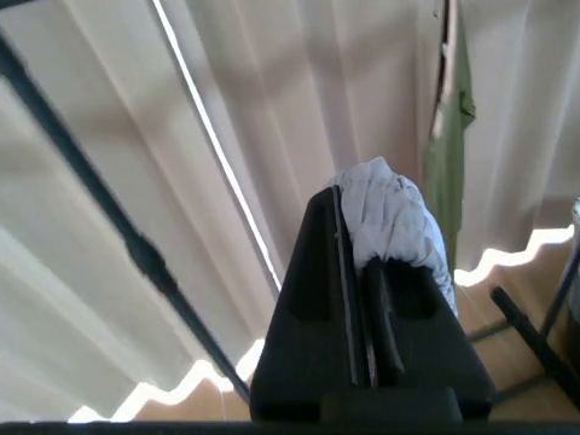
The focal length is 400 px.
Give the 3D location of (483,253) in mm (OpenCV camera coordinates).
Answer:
(555, 102, 1084)

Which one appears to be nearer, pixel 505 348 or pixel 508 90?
pixel 508 90

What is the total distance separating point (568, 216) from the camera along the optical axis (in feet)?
3.601

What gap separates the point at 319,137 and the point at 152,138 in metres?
0.280

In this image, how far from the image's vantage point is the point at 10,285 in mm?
785

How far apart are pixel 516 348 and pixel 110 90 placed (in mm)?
1143

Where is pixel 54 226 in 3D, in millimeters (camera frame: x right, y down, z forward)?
(-409, 16, 714)

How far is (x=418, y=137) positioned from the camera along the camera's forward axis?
790 mm

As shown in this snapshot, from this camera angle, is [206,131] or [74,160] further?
[206,131]

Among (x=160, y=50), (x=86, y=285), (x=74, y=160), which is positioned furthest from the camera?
(x=86, y=285)

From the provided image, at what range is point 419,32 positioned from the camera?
627 mm

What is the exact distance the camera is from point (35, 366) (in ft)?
3.109

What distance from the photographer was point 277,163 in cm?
71.4

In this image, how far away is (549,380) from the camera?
0.980m

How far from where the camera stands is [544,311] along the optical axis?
3.621 ft

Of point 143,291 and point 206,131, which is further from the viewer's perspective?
point 143,291

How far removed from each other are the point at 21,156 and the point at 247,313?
608 mm

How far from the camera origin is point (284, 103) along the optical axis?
633mm

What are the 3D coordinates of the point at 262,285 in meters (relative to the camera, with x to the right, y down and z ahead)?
(-0.064, 0.164, 0.957)

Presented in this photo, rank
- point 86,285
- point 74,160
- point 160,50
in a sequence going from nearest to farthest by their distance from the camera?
point 74,160 → point 160,50 → point 86,285

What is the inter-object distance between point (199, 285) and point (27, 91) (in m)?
0.614

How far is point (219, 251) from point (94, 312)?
1.050 ft

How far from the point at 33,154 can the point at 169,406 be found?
2.922ft
